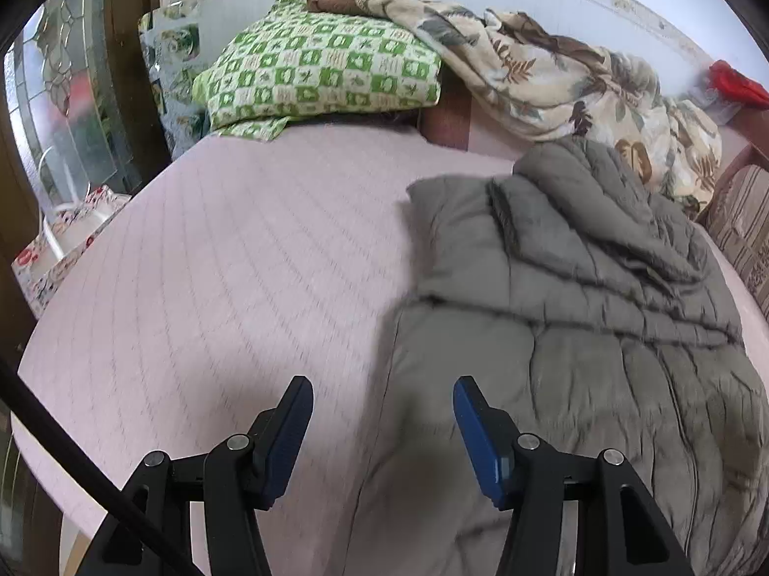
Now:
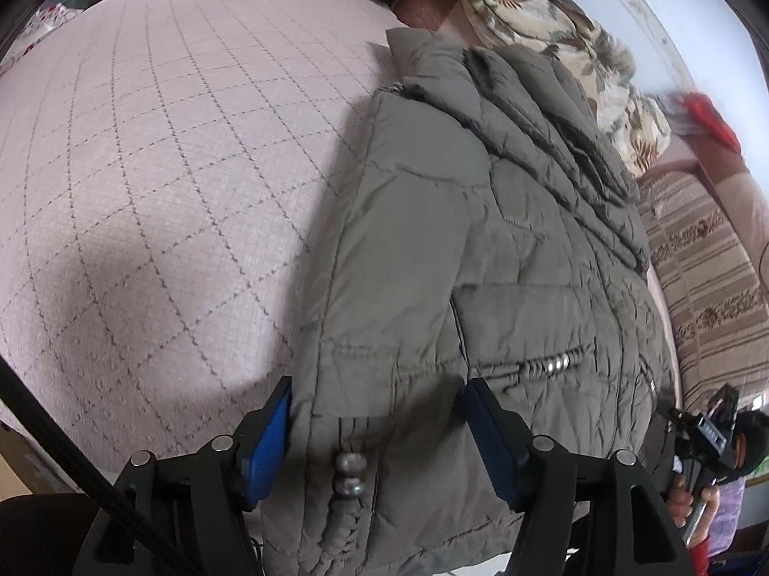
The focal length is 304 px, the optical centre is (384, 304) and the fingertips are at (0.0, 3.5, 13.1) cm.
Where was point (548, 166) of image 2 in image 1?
[602, 307]
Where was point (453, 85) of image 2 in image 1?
[471, 275]
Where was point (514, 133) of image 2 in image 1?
[552, 295]
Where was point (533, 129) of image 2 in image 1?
[575, 274]
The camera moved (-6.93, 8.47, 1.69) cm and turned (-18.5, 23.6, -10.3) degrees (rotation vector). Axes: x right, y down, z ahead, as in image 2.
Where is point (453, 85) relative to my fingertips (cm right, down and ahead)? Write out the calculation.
Match in image 1: (471, 275)
Lens distortion: too large to triangulate
Depth by eye ≈ 18.6 cm
Right of the camera ≈ 5.3 cm
Down from the camera ≈ -16.9 cm
Offset = (right, down, depth) - fingertips = (5.3, -16.9, 18.6) - (0.0, 3.5, 13.1) = (5.3, -20.4, 5.5) cm
Between the fingers? no
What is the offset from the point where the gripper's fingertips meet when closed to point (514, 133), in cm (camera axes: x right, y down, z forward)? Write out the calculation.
Match in image 1: (552, 295)
Lens distortion: too large to triangulate
Depth by eye ≈ 21.4 cm
Right of the camera ≈ 11.2 cm
Down from the camera ≈ -14.8 cm
Offset = (right, down, depth) - fingertips = (11.2, -14.8, 21.4) - (0.0, 3.5, 13.1) = (11.2, -18.3, 8.3) cm
Between the fingers? no
